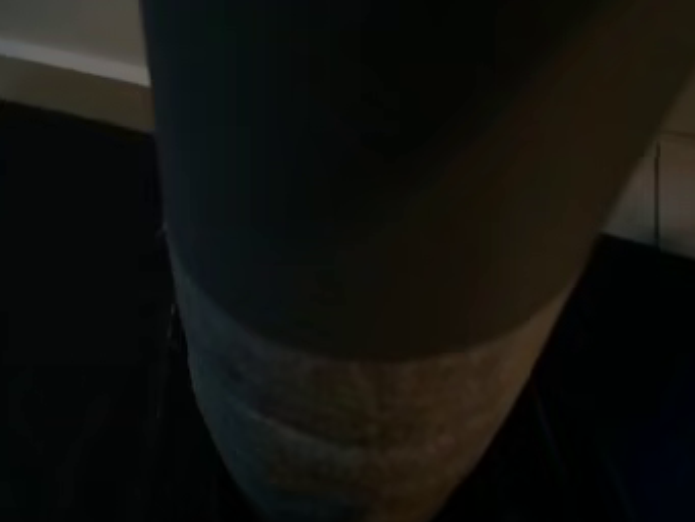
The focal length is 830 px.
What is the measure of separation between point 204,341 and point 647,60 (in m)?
0.035

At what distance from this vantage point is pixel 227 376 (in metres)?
0.061

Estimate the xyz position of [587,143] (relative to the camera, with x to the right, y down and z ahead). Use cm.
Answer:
(1.3, -0.7, 4.8)

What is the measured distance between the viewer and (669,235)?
873 mm

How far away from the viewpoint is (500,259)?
5.3 cm

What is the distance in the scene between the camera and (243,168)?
5.1 centimetres

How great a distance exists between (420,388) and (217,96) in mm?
26

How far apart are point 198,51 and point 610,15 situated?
0.075 feet

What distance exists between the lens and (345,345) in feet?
0.190

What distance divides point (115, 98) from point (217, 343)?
2.562ft

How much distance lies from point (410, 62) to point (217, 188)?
0.017 m

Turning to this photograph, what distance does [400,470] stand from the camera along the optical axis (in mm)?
62

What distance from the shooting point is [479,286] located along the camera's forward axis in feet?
0.179

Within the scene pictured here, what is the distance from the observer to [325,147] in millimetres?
47

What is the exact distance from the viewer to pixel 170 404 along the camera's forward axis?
0.219 feet

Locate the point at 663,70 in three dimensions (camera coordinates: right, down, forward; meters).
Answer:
(0.017, -0.010, 0.046)

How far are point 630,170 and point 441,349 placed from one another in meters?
0.017

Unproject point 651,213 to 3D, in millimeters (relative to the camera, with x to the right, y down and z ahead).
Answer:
(310, -51, 880)
